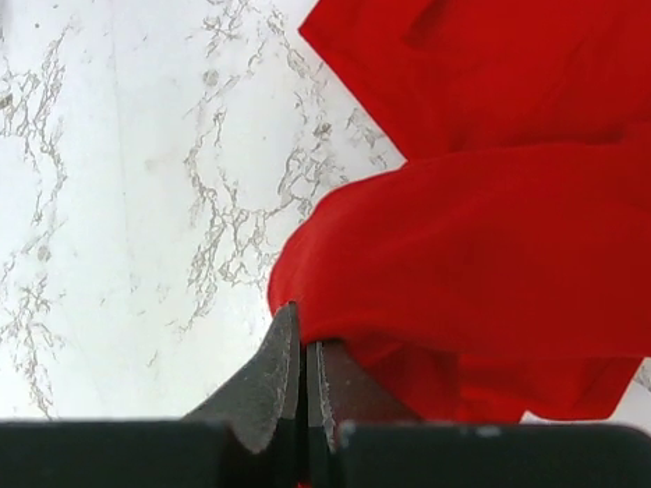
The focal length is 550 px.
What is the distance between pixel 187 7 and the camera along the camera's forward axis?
40.4 centimetres

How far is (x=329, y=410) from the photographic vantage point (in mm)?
80

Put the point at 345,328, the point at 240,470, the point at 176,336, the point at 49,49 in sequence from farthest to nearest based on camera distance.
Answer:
the point at 49,49 → the point at 176,336 → the point at 345,328 → the point at 240,470

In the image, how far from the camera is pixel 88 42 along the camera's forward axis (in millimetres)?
426

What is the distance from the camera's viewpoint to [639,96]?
0.323 metres

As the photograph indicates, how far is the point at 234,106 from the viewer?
0.391 meters

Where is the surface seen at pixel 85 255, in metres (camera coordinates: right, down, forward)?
(-0.187, 0.009, 0.418)

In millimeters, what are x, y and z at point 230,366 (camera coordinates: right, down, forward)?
(-67, 86, 384)

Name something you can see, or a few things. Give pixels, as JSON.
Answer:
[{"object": "red t-shirt", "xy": [538, 243]}]

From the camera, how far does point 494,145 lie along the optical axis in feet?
1.129

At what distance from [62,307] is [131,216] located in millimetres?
94

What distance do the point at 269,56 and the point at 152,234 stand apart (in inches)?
6.14

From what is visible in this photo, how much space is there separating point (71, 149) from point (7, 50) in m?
0.111

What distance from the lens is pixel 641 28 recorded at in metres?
0.323

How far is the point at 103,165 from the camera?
41.8 cm

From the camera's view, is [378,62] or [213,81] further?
[213,81]

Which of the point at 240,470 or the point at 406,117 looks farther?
the point at 406,117

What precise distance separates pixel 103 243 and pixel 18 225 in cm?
8.4
